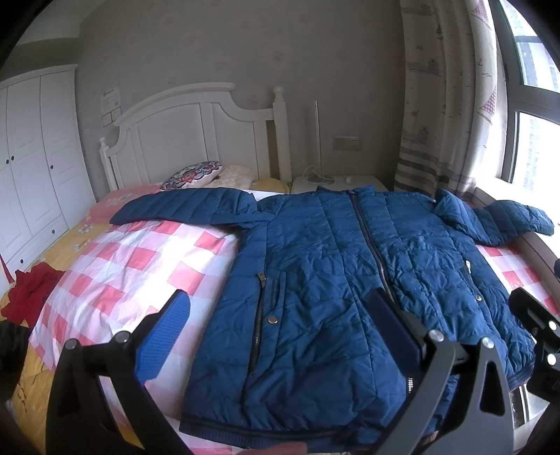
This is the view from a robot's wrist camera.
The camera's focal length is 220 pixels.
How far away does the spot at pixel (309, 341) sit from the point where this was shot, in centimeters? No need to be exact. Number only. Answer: 20
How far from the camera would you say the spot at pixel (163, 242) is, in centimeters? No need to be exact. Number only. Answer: 41
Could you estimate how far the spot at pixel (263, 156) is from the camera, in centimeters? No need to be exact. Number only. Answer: 125
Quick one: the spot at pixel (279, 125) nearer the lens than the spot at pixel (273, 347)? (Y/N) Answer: N
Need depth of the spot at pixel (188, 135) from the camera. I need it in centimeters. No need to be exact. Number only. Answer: 122
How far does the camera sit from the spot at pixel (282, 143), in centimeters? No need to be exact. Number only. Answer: 119
